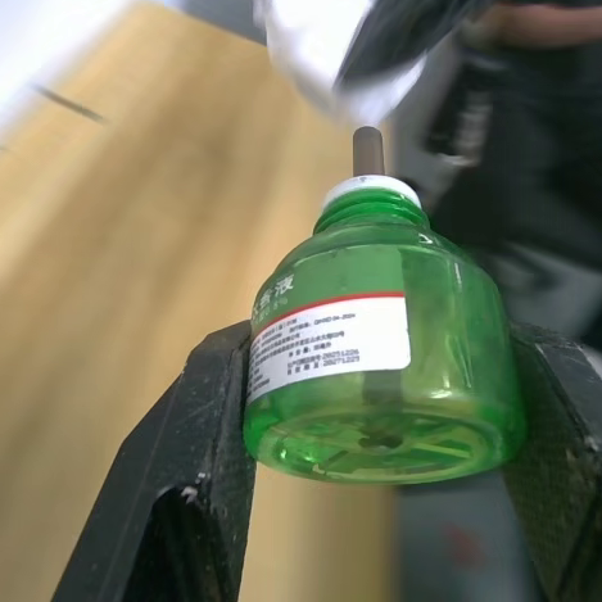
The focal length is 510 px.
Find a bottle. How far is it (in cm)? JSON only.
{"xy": [380, 358], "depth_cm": 6.4}
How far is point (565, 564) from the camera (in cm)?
6.3
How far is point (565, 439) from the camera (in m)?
0.063
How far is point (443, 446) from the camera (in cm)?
7.3
